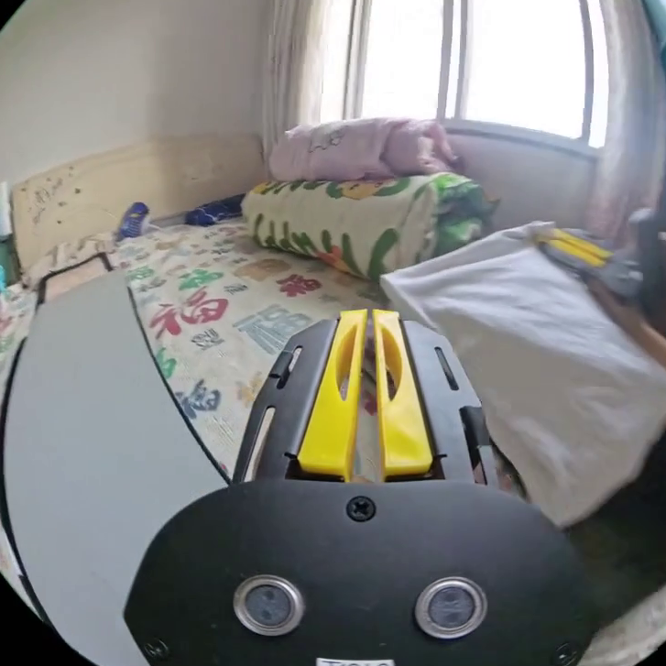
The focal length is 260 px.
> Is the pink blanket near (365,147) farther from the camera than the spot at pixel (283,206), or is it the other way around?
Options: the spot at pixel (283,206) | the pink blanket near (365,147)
the spot at pixel (283,206)
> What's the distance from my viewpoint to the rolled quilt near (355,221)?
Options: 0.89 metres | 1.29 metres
0.89 metres
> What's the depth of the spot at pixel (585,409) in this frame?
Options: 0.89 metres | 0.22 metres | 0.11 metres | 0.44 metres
0.22 metres
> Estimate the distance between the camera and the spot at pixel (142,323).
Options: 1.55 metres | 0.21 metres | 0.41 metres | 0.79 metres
0.79 metres
